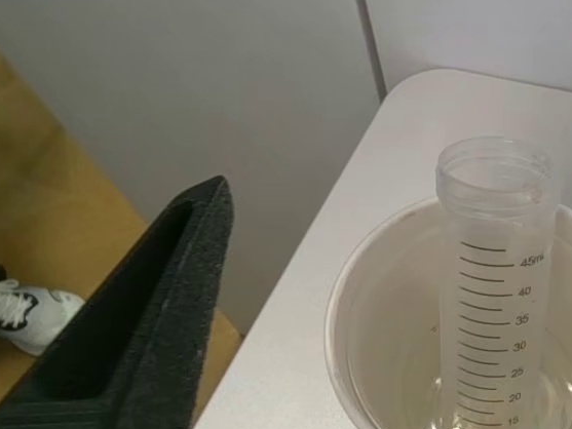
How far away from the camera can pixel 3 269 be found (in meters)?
1.490

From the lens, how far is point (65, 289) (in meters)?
1.411

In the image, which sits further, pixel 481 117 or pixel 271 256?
pixel 271 256

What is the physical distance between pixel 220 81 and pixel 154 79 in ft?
0.271

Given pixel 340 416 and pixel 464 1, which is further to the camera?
pixel 464 1

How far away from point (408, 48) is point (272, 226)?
1.235 feet

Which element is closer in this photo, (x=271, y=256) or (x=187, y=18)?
(x=187, y=18)

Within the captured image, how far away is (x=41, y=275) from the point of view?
4.766 feet

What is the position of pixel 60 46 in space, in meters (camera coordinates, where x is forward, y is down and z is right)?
(0.621, -0.146, -0.190)

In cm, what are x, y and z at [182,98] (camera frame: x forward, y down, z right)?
(57.9, -9.7, -8.2)

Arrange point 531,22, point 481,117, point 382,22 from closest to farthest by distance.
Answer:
point 531,22 → point 481,117 → point 382,22

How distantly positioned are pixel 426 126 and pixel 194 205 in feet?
0.797

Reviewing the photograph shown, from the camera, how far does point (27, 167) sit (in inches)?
64.96

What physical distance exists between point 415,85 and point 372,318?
0.641 ft

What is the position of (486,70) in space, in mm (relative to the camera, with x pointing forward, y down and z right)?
(343, -78, 108)

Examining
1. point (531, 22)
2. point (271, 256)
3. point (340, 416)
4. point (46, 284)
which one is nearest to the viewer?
point (340, 416)

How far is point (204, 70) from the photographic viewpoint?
52.1 cm

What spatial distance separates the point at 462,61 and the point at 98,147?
53.7 centimetres

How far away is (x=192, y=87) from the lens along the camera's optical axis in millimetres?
556

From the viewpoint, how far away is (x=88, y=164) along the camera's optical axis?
159.0 cm

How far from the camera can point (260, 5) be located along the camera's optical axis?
1.373 ft

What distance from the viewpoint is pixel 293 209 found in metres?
0.653

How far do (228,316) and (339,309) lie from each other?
1049 mm
